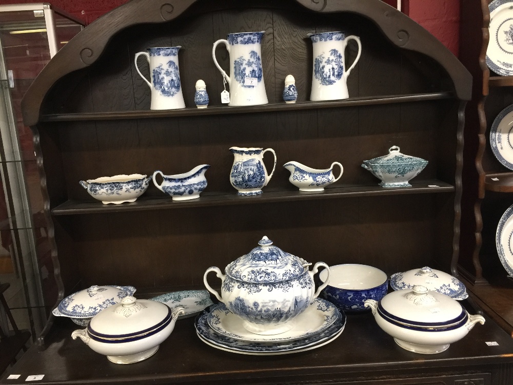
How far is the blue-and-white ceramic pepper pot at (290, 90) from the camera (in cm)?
147.0
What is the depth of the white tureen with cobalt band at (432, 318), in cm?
122.8
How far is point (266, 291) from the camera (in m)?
1.270
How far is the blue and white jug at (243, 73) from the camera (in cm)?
142.9
